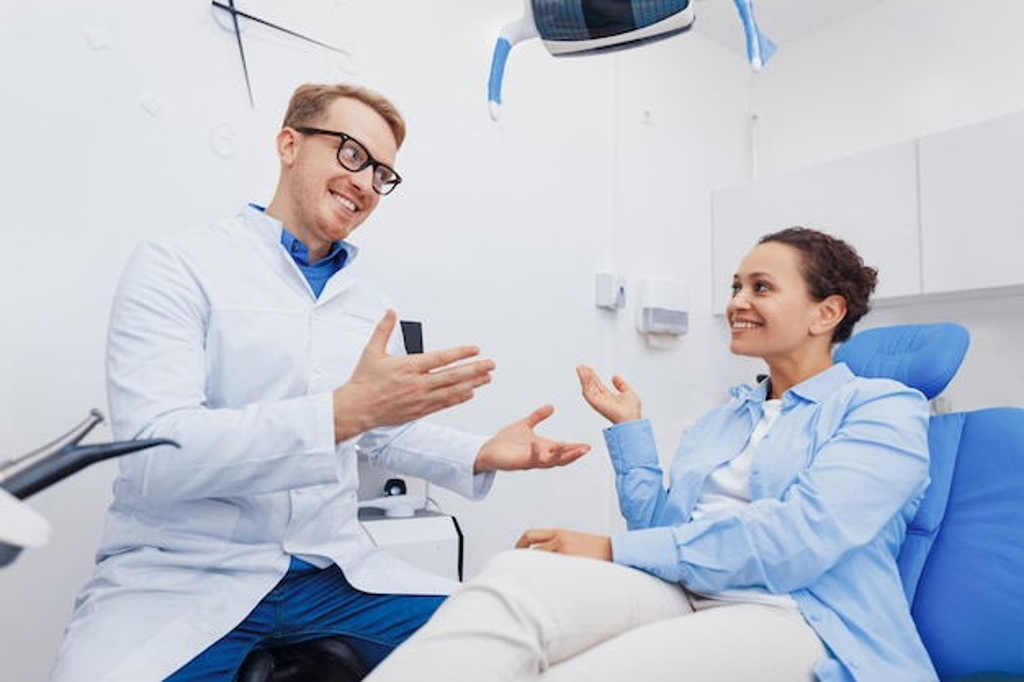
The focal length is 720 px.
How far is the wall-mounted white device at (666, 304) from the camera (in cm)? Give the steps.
Endpoints: (662, 279), (662, 335)
True span ≈ 22.7 cm
Apparent span = 335 - 279 = 56 px
Depth = focal length · true span / apparent span = 720 · 22.7 / 56 = 291.9 cm
